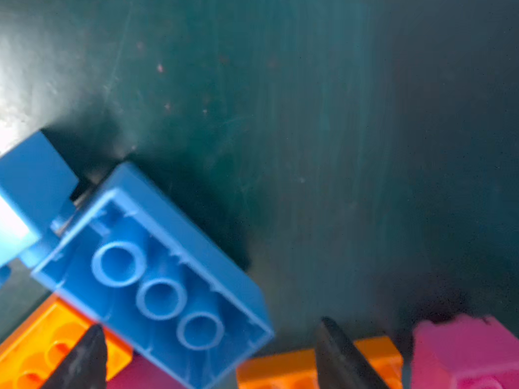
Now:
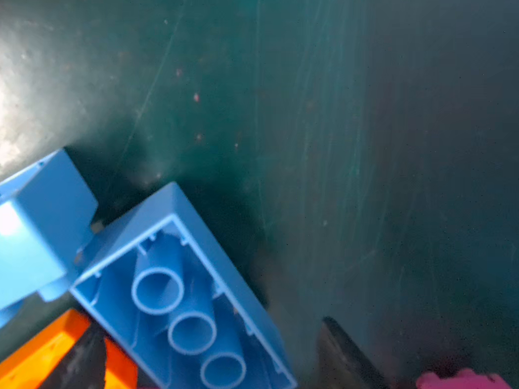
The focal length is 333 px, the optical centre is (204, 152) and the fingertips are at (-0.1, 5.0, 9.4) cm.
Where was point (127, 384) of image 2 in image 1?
[125, 349]
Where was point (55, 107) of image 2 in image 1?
[27, 91]
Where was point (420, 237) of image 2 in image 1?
[399, 187]
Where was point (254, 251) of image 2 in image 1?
[235, 214]
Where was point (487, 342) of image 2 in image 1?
[480, 286]
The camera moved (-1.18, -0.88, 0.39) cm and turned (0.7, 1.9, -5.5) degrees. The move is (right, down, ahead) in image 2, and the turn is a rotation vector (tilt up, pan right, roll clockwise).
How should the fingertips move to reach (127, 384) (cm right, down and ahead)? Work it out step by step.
Same point in image 1: (125, 349)
Lens distortion: small
Corrected for the turn = (125, 349) rotated by (-0.7, -1.9, 5.5) degrees = (94, 347)
Shift in y = 347 − 384 = -37 px
Pixels from centre = 347 − 152 = 195 px
Depth = (focal length × move down − pixels from centre × move ahead) ÷ shift = (333 × (-0.88) − 195 × 0.39) ÷ (-37) = (-293.04 − 76.05) ÷ (-37) = -369.09 ÷ (-37) = 10.0 cm
Right of the camera ≈ -2.3 cm
Down from the camera ≈ 6.5 cm
Offset = (right, down, depth) − fingertips = (-2.3, 6.5, 10.0) − (-0.1, 5.0, 9.4) = (-2.2, 1.5, 0.6) cm
If I closed now, would that point be between the fingertips? maybe
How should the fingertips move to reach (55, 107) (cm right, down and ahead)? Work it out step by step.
Same point in image 1: (27, 91)
Lens distortion: small
Corrected for the turn = (27, 91) rotated by (-0.7, -1.9, 5.5) degrees = (20, 77)
Shift in x = 20 − 55 = -35 px
Pixels from centre = 20 − 204 = -184 px
Depth = (focal length × move right − pixels from centre × move ahead) ÷ shift = (333 × (-1.18) − (-184) × 0.39) ÷ (-35) = (-392.94 − (-71.76)) ÷ (-35) = -321.18 ÷ (-35) = 9.2 cm
Right of the camera = (x − centre x) × depth ÷ focal length = (55 − 204) × 9.2 ÷ 333 = -4.1 cm
Down from the camera = (y − centre y) × depth ÷ focal length = (107 − 152) × 9.2 ÷ 333 = -1.2 cm
Offset = (right, down, depth) − fingertips = (-4.1, -1.2, 9.2) − (-0.1, 5.0, 9.4) = (-4.0, -6.2, -0.2) cm
If I closed now, would that point be between the fingertips? no
